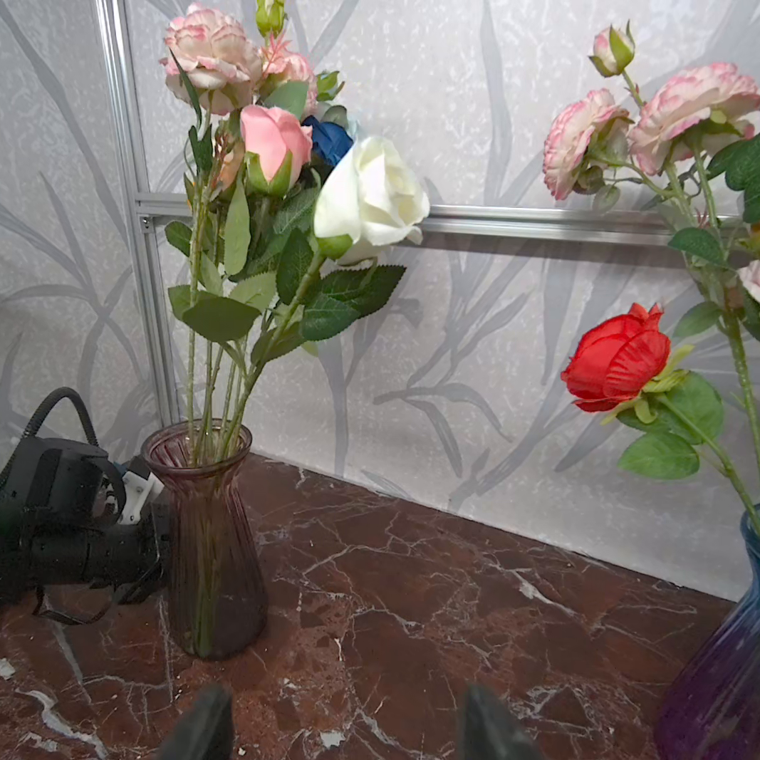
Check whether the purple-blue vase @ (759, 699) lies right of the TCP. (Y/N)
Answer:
Y
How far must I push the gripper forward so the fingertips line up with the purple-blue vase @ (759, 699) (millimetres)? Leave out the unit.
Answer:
157
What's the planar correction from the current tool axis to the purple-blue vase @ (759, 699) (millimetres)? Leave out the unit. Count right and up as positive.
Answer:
[298, -221]
